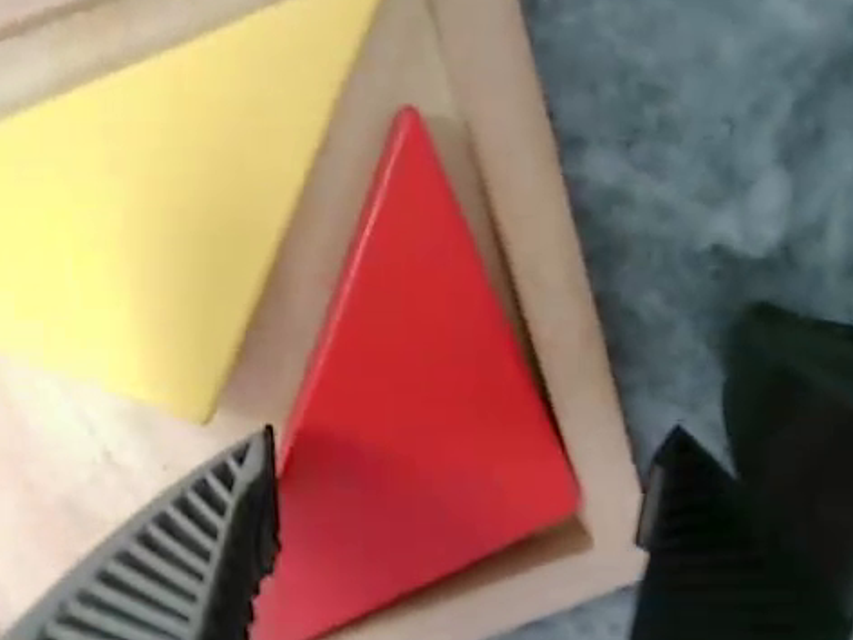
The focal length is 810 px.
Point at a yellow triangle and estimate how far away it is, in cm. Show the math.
Pixel: (94, 235)
Opposite edges: (71, 91), (208, 416)
Size in the image = sqrt((208 - 71)**2 + (416 - 91)**2) = 353 px
Real size ~ 4.9 cm
Depth = focal length * real size / size in the image = 810 * 4.9 / 353 = 11.2 cm
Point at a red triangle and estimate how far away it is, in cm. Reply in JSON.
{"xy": [423, 461], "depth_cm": 12.9}
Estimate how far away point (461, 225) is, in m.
0.119
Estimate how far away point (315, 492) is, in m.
0.129
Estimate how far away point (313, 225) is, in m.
0.123
